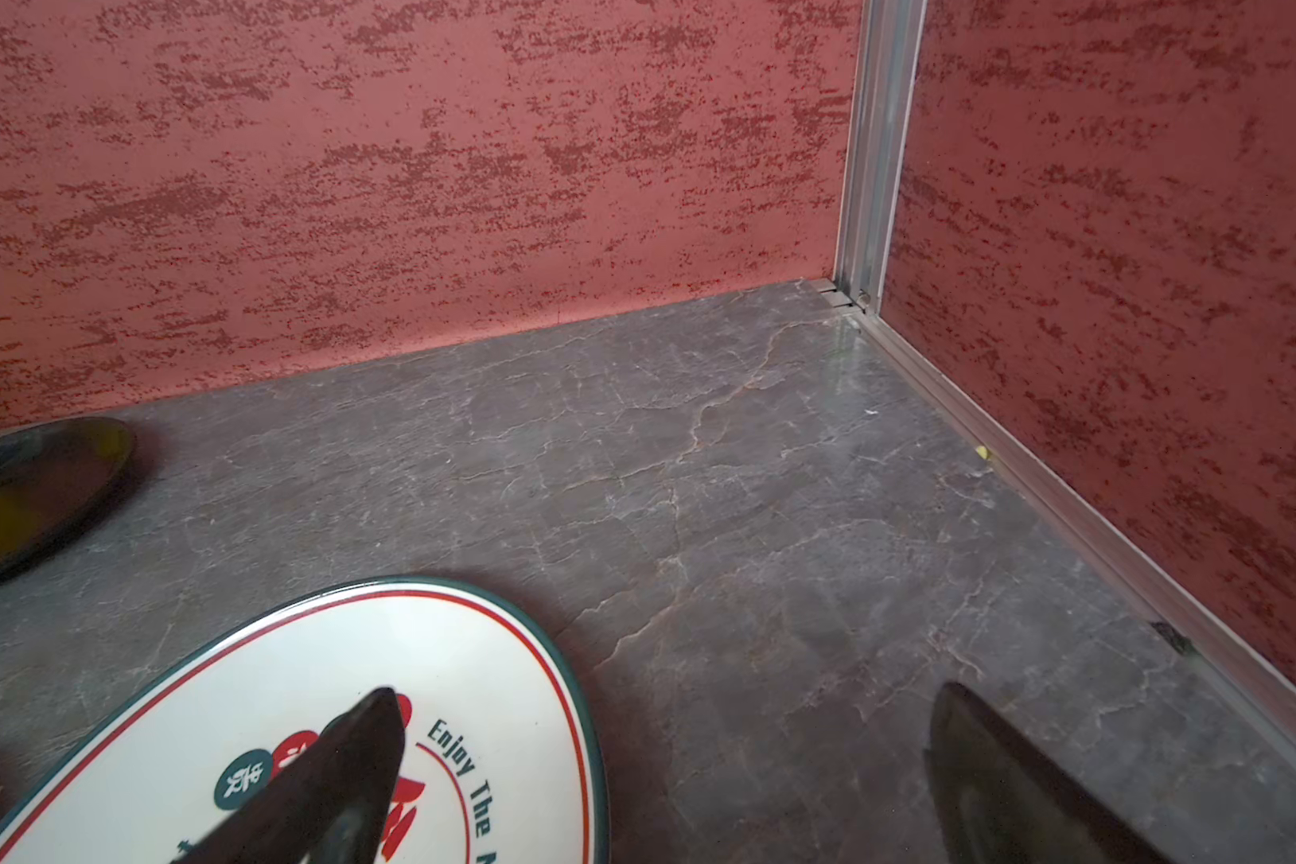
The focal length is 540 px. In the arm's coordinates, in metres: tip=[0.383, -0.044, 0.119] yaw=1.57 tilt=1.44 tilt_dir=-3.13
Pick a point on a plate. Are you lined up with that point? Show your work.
Plate: pixel (499, 811)
Spot straight below the gripper: below the picture
Gap right in the picture ≈ -0.063 m
Gap up in the picture ≈ 0.029 m
Picture right, in the arm's axes = (cos(yaw), sin(yaw)) = (cos(1.57), sin(1.57)) = (0.001, 1.000)
Picture up, in the arm's axes = (-sin(yaw), cos(yaw)) = (-1.000, 0.001)
Move = gap right × picture right + gap up × picture up = -0.063 × (0.001, 1.000) + 0.029 × (-1.000, 0.001) = (-0.029, -0.063) m
Goal = tip + move = (0.383, -0.044) + (-0.029, -0.063) = (0.354, -0.107) m
Distance to move = √((-0.029)² + (-0.063)²) = 0.069 m
Lined up (within 0.02 m)? 0.069 ≥ 0.02, so no
